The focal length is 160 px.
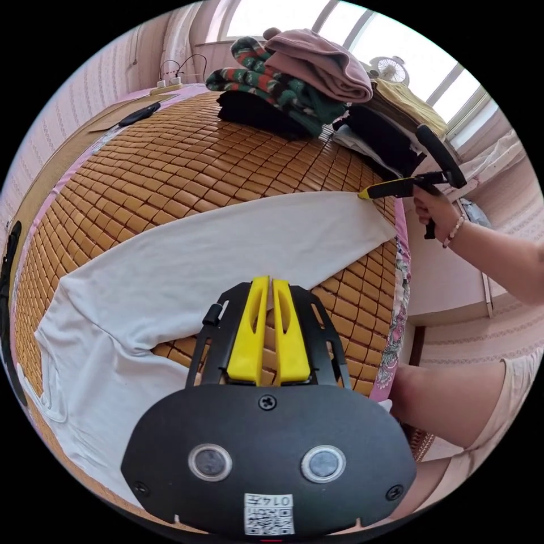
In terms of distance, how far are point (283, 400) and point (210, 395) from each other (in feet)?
0.086

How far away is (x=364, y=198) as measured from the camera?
26.1 centimetres

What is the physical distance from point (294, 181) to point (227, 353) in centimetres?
27.9

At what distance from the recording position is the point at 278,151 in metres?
0.267

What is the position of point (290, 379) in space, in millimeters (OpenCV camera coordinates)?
(7, 44, 60)

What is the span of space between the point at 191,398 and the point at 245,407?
20 millimetres

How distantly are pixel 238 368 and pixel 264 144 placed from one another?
37.9cm

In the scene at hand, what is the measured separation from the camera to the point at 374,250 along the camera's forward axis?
25.2 cm

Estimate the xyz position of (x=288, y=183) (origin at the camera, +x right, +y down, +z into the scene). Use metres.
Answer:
(0.024, -0.160, 0.246)

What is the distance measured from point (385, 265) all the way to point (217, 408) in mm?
315

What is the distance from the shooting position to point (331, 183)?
26.8 centimetres

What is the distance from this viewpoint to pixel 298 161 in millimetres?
269

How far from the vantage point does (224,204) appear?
0.684 ft

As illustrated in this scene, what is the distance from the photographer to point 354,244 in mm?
239

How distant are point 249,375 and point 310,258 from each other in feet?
0.575

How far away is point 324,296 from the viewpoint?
206 millimetres

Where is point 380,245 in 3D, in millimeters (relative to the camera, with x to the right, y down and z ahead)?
(200, -61, 259)

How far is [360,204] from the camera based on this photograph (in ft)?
0.860
